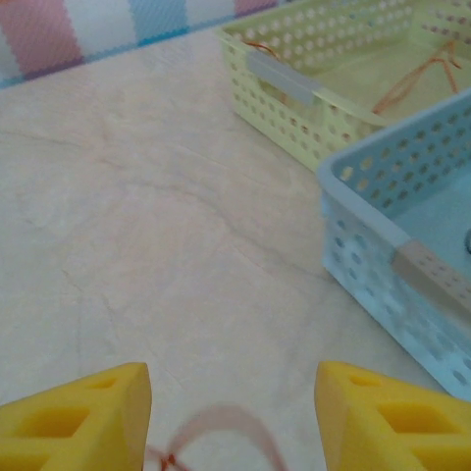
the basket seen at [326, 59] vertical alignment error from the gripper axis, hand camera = Up 6.1 centimeters
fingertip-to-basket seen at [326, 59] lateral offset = Right 10.8 centimeters
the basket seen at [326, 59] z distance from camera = 43.0 centimeters
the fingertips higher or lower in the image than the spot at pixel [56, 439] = Higher
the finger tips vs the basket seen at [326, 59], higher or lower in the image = Lower
